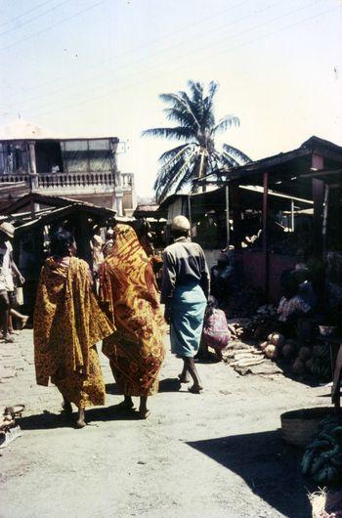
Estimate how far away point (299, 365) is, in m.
6.406
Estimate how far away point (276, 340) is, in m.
7.359
